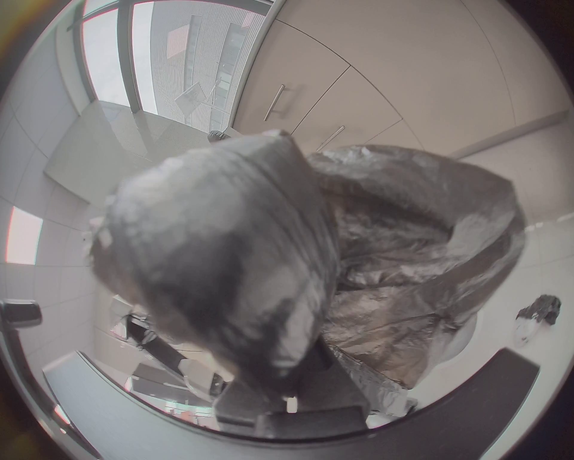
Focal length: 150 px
the surface at 382,134 compared to the surface at 403,116, nearer: The surface at 403,116.
depth at the surface at 311,112: 416 millimetres.
the surface at 361,120 to the surface at 256,95 straight line: 339 millimetres.
